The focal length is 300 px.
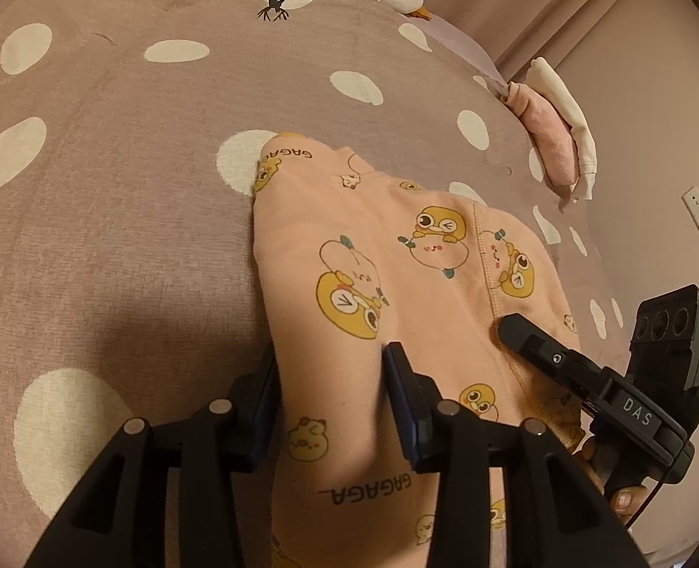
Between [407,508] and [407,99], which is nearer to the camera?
[407,508]

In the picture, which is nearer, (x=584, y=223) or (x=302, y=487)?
(x=302, y=487)

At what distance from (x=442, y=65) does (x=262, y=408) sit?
470mm

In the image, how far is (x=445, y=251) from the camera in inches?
6.58

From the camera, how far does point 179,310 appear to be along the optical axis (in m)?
0.10

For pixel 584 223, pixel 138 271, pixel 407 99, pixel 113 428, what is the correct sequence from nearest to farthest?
1. pixel 113 428
2. pixel 138 271
3. pixel 407 99
4. pixel 584 223

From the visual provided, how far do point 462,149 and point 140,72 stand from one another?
35.4 centimetres

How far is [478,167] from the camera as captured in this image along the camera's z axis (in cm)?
32.8

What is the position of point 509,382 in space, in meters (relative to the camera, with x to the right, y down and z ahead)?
(0.088, 0.054, 0.141)

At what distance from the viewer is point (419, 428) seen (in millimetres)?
75

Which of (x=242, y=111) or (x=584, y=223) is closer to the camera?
(x=242, y=111)

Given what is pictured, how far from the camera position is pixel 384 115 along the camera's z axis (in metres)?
0.27

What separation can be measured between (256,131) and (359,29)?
0.25m

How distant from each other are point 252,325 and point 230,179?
83 mm

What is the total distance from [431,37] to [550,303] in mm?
467

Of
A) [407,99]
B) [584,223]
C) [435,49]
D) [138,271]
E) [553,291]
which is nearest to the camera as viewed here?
[138,271]

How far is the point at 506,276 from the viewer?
0.527 feet

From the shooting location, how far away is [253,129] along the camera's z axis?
176 mm

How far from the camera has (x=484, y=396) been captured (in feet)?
0.43

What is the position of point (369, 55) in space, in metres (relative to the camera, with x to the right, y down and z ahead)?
(0.027, -0.276, 0.284)

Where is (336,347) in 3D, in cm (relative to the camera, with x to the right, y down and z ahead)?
(-0.4, 2.1, 9.8)

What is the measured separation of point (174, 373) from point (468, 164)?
13.92 inches

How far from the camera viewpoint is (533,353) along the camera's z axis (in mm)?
134
